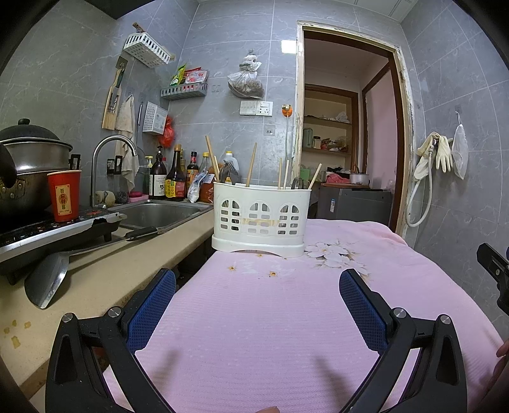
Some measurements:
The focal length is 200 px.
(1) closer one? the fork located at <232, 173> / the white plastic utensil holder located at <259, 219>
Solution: The white plastic utensil holder
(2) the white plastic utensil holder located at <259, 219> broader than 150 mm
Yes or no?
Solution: No
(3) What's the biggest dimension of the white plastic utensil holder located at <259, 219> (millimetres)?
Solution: ~170 mm
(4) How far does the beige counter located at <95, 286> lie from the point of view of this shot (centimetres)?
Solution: ~16.9 cm
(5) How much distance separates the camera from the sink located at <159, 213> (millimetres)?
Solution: ~774 mm
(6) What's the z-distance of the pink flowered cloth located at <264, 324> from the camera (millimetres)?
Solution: ~170 mm
